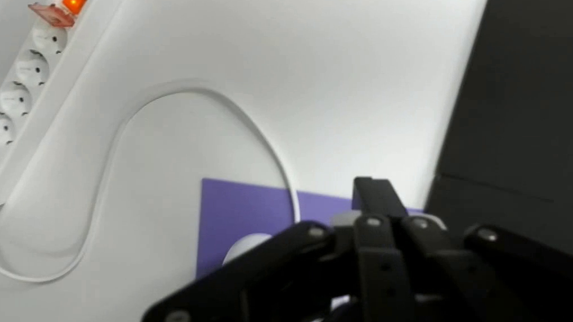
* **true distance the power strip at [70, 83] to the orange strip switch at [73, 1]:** 98 millimetres
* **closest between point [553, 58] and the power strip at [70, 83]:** point [553, 58]
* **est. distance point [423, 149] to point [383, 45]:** 118 millimetres
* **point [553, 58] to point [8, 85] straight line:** 577 millimetres
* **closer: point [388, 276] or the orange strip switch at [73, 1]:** point [388, 276]
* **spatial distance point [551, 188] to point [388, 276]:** 412 millimetres
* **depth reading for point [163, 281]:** 523 millimetres
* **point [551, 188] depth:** 419 millimetres
